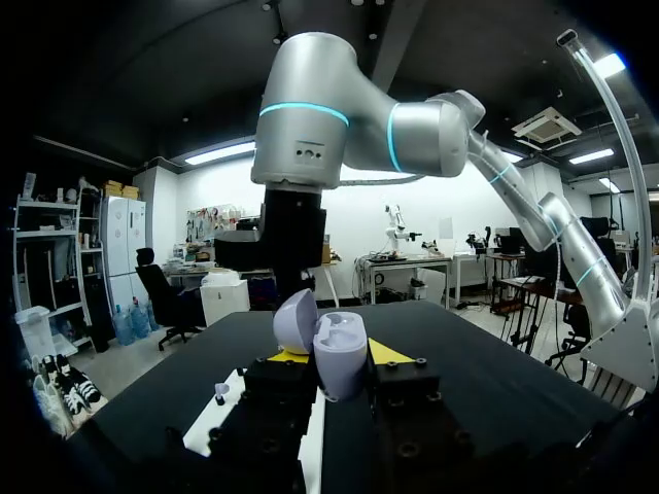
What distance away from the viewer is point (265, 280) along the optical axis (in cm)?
264.4

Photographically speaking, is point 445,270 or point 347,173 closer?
point 445,270

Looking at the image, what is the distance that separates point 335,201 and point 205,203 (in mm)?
2192

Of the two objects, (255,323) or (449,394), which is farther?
(255,323)

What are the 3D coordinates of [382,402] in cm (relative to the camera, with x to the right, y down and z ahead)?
(1.4, 5.2, 6.6)

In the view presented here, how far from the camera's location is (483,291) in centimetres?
313.1

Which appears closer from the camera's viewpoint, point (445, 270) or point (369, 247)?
point (445, 270)

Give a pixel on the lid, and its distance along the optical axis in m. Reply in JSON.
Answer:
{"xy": [293, 319], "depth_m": 0.094}

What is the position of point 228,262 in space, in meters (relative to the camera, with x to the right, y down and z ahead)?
(-0.111, 0.004, 0.186)

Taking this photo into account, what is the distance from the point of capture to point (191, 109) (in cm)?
210.6

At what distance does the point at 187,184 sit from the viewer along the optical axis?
3003mm

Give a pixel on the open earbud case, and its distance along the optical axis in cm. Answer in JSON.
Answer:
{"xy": [338, 348], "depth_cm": 9.1}

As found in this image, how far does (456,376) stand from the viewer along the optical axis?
0.268 metres

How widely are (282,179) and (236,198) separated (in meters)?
3.415

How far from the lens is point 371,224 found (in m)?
3.083

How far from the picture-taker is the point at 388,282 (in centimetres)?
311.4

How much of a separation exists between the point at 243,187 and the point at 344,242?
182.1 centimetres

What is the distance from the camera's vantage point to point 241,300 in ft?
6.811

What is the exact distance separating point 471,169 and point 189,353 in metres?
4.189
